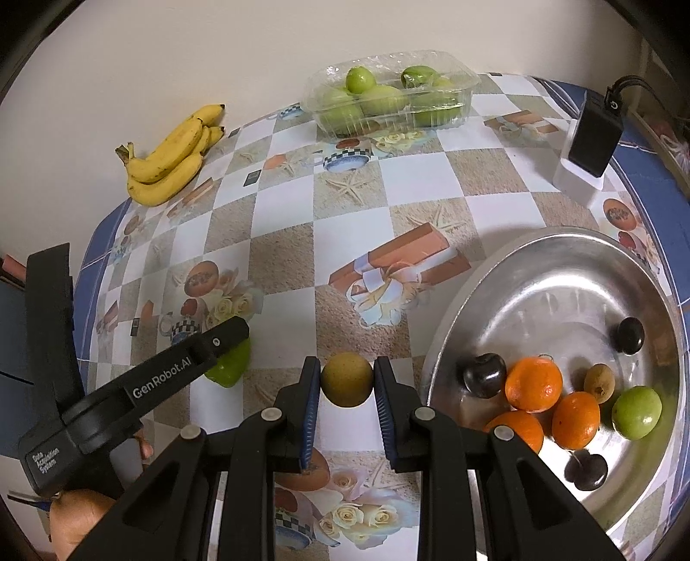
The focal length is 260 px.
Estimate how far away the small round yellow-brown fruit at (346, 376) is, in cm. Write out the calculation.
Physical size ~ 2.6 cm
Edge pixels: (346, 351), (346, 408)
Apparent size = 408 - 351 = 57 px
Distance = focal length * physical size / apparent size = 260 * 2.6 / 57 = 11.9 cm
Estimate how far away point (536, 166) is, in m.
0.18
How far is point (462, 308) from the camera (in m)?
0.13
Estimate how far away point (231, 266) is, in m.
0.23
